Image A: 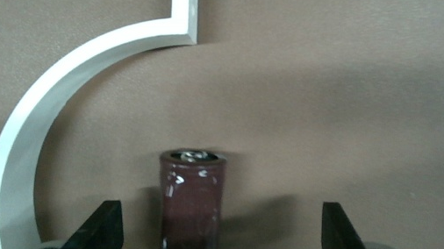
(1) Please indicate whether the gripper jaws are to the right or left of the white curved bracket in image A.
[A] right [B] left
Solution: [A] right
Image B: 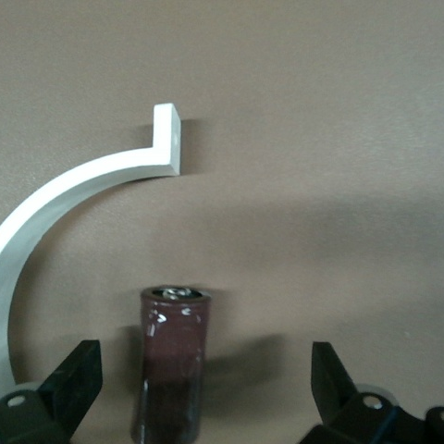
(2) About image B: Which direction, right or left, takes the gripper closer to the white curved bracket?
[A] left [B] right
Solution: [A] left
